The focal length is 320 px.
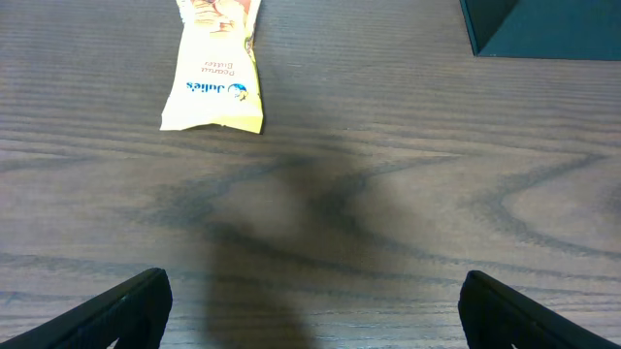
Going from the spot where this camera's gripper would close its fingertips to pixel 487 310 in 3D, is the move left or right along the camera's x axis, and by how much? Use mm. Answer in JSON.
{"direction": "right", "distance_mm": 46}

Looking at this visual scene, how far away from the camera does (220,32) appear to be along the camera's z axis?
219mm

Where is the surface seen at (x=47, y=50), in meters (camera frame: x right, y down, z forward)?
(-0.198, -0.093, 0.232)

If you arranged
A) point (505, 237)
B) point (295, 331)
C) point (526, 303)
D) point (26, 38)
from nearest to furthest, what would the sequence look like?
point (526, 303) < point (295, 331) < point (505, 237) < point (26, 38)

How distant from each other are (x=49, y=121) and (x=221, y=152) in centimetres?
11.9

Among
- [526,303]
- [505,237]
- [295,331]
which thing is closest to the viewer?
[526,303]

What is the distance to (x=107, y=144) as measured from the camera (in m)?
0.21

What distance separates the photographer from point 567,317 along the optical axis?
0.631ft

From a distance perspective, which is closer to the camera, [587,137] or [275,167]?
[275,167]

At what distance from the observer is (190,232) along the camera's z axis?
194 mm

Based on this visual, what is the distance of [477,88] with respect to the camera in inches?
9.81

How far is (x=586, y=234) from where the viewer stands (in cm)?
21.2

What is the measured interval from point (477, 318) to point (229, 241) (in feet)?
0.48

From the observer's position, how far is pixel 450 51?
26.1 centimetres

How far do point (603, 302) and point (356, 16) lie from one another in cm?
26.9

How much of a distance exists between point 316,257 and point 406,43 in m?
0.19

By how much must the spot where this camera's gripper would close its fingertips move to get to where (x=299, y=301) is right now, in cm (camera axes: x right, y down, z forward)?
(-0.7, 4.1, 9.0)

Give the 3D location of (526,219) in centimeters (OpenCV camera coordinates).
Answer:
(14.6, 3.0, 21.3)

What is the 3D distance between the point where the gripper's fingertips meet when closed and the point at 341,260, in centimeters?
10.3

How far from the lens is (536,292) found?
0.645ft

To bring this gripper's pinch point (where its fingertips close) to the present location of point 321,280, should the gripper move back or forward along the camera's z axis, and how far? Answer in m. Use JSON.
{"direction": "forward", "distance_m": 0.095}

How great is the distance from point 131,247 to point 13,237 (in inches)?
2.72

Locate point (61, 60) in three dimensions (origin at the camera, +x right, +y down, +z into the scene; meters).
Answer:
(-0.186, -0.085, 0.231)

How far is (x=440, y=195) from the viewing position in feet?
0.70

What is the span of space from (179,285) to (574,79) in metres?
0.34

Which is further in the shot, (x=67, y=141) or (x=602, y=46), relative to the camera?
(x=602, y=46)

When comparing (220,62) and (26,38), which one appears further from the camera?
(26,38)
